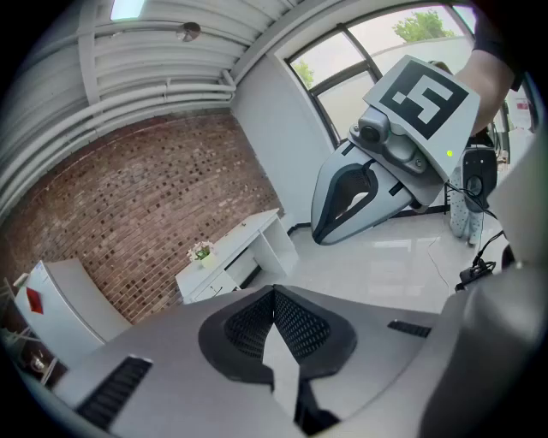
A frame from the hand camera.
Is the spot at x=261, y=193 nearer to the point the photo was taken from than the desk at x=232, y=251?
No
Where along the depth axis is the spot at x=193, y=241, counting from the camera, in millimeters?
I'd say 1356 millimeters.
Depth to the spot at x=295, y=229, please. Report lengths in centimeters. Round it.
Approximately 254 centimeters.
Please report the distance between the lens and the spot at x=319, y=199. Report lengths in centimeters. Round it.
The camera is 14 centimeters from the spot at x=319, y=199.
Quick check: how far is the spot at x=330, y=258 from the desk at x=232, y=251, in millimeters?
They're about 1113 millimeters apart.
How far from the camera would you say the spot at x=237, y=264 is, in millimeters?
1616 millimeters, roughly.
